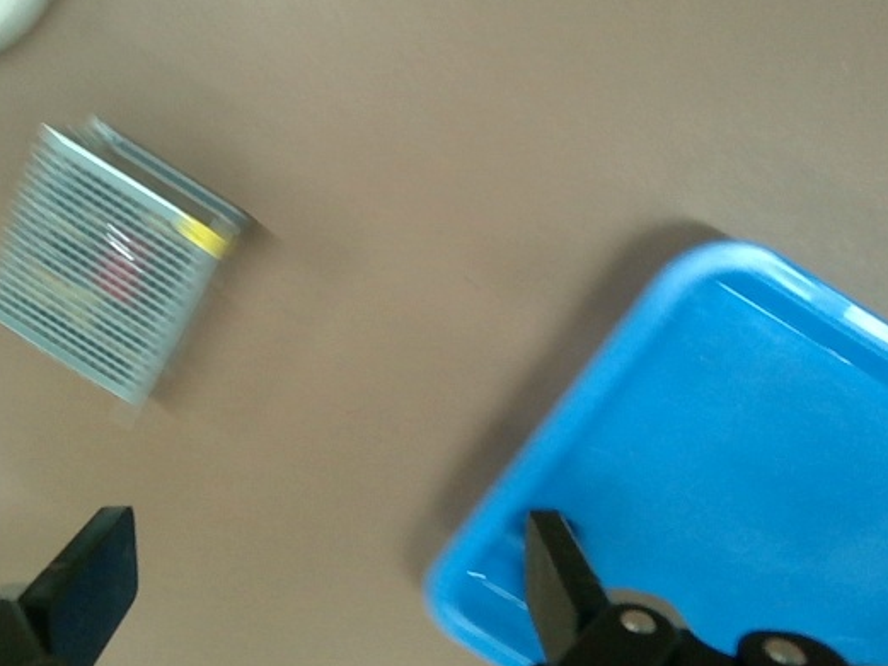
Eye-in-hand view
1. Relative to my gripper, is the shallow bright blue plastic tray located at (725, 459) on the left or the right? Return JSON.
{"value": "right"}
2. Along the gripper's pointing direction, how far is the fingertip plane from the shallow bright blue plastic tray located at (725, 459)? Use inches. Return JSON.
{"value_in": 7.0}
